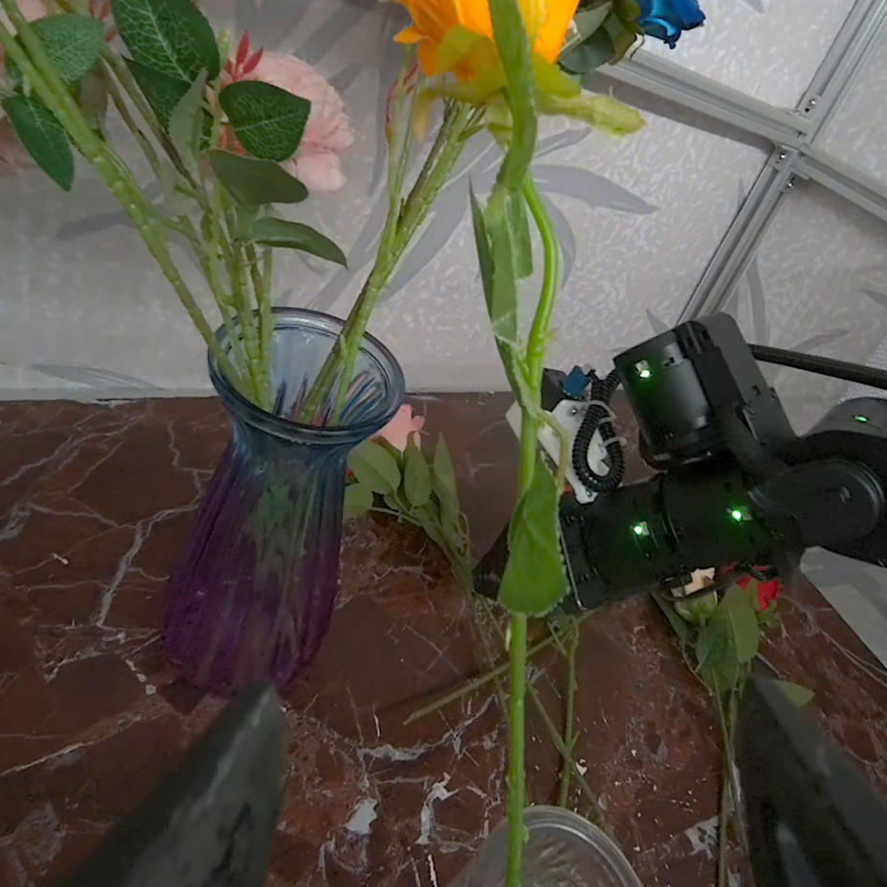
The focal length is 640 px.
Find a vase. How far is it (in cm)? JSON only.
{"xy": [255, 580], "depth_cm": 35.9}
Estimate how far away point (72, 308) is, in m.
0.54
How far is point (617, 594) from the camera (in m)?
0.38
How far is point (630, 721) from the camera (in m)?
0.50
